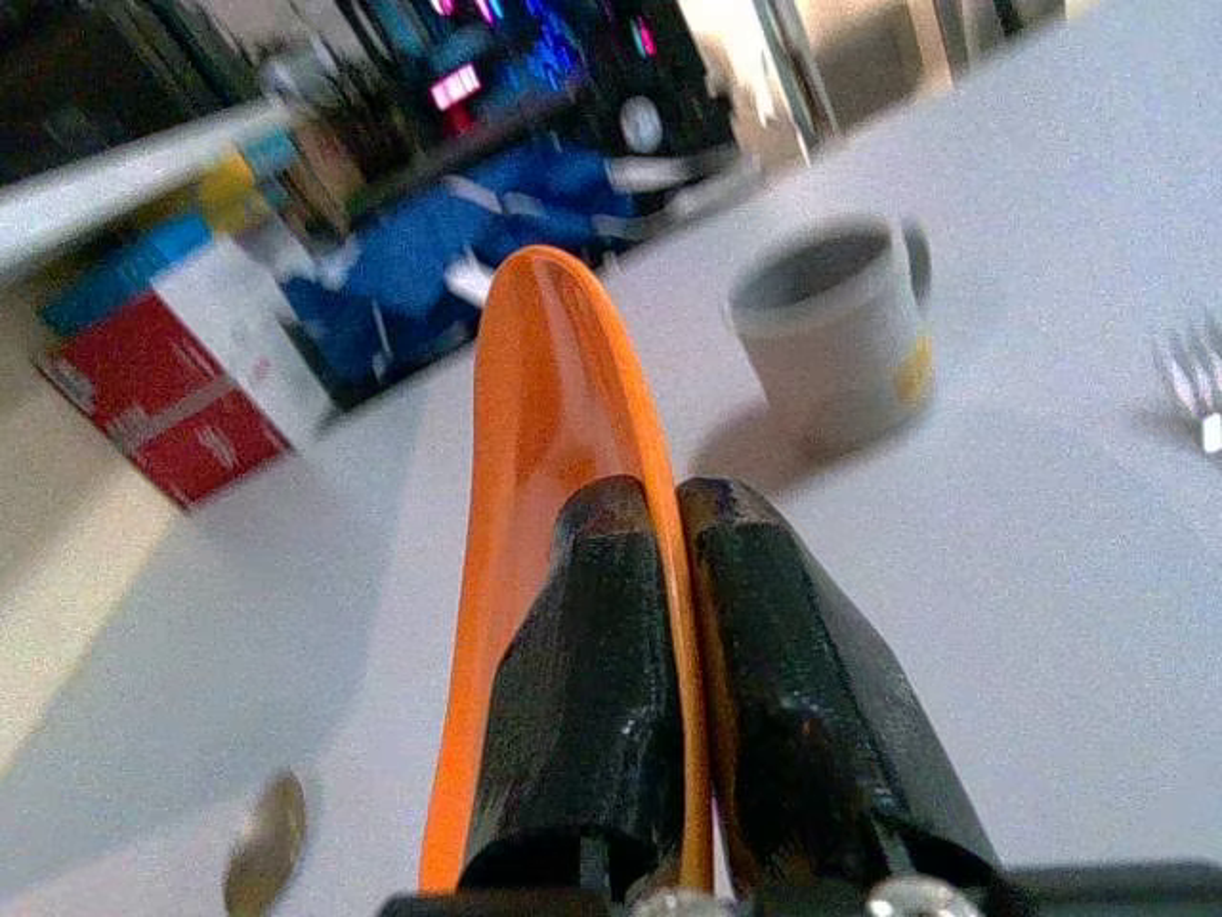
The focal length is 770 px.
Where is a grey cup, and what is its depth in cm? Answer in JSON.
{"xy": [831, 323], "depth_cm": 30.6}
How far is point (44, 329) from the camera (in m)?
0.783
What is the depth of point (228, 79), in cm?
101.0
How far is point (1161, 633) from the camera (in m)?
0.222
